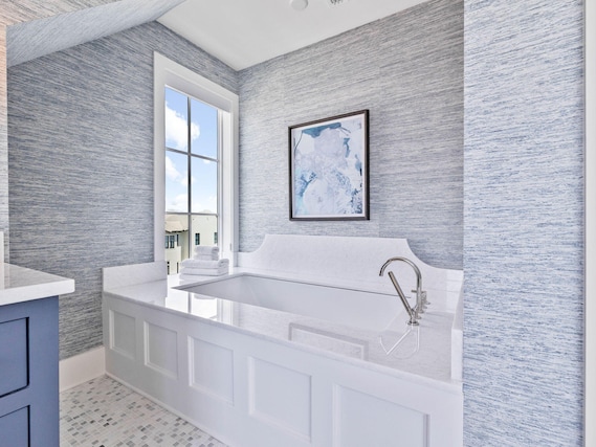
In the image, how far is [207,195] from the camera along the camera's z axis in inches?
118

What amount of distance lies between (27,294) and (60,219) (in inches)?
58.4

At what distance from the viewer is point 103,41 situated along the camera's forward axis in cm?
207

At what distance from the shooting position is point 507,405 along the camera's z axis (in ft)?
2.53

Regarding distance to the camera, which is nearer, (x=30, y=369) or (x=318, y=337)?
(x=30, y=369)

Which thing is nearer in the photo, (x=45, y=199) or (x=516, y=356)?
(x=516, y=356)

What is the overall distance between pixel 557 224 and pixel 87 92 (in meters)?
2.48

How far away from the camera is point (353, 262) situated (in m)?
2.47

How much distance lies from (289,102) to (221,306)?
6.45 ft

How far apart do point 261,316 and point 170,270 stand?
4.81ft

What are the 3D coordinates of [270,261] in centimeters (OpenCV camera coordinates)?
(-26, 35, 291)

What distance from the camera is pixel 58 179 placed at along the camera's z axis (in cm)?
183

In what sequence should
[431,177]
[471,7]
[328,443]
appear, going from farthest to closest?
[431,177], [328,443], [471,7]

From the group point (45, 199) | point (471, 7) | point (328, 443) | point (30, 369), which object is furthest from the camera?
point (45, 199)

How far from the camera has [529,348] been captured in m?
0.74

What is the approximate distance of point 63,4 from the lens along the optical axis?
4.13ft

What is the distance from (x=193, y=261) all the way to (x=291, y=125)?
1489 mm

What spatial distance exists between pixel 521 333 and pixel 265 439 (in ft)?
3.65

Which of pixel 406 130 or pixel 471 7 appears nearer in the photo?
pixel 471 7

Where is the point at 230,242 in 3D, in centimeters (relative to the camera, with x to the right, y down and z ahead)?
(-68, 19, 313)

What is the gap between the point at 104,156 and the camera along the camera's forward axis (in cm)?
207

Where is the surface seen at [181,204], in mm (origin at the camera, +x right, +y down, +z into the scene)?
(-1030, -167, 2720)

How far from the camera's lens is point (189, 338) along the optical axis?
1605 millimetres
